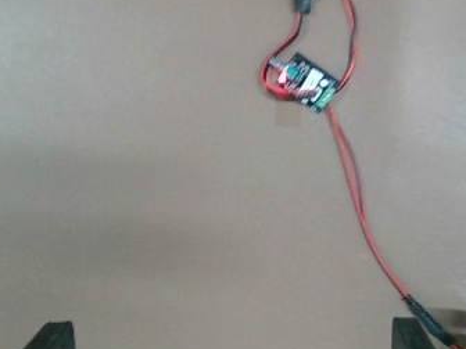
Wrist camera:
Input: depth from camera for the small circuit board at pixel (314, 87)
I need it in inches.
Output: 18.9 inches
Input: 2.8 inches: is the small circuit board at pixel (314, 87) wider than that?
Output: No
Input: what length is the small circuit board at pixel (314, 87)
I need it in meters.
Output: 0.051 meters
